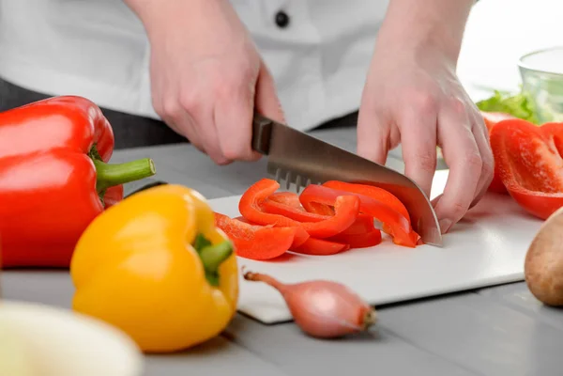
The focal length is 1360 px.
### How much is the width of the shallot root (cm)? Answer in JSON.
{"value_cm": 3.2}

### Before the grasp: does the yellow bell pepper @ [157, 269] fit within a 10 cm grip aperture? Answer in JSON.
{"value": true}

### camera to the white cutting board distance pls
Measure in cm. Answer in JSON.
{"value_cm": 88.8}

### Say how far the white cutting board @ [403, 266] is from the knife @ [337, 165]. Measure in cm. Answer in JSON.
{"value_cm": 12.4}

### Longest visible extent of the shallot root (cm)? Answer in JSON.
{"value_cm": 7.7}

### From the camera's point of view, which is nearer: the yellow bell pepper @ [157, 269] or the knife? Answer in JSON.
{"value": "yellow bell pepper"}

